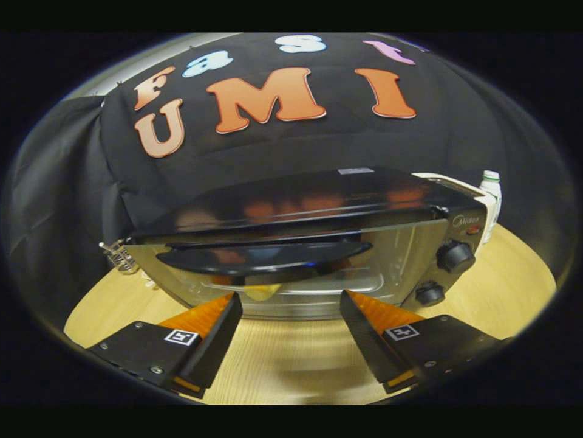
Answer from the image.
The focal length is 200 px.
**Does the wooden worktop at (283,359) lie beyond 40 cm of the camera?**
No

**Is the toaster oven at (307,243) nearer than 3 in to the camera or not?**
No

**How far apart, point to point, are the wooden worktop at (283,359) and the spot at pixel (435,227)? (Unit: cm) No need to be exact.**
23

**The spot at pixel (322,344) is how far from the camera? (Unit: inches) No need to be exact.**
8

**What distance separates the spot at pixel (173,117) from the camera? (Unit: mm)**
552

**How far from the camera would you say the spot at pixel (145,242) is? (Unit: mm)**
162

